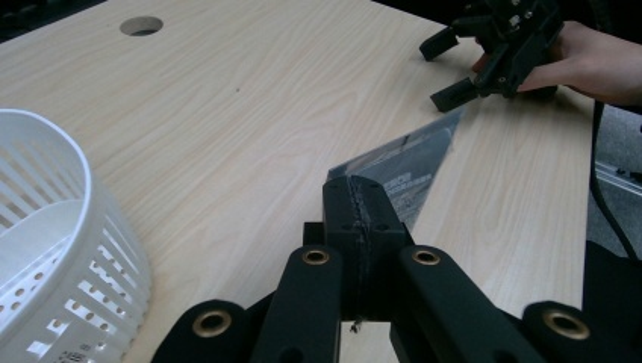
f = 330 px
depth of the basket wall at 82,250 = 12.9 cm
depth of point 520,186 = 29.4 cm
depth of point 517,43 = 29.7 cm
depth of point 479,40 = 36.4 cm
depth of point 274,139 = 30.4 cm
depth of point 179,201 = 25.6 cm
